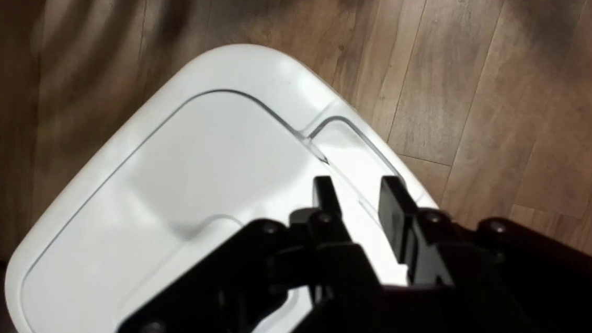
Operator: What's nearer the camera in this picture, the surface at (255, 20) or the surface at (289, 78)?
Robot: The surface at (289, 78)
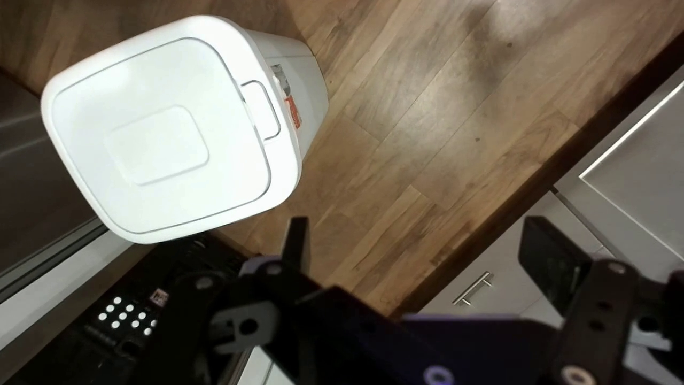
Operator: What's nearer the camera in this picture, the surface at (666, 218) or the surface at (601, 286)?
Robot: The surface at (601, 286)
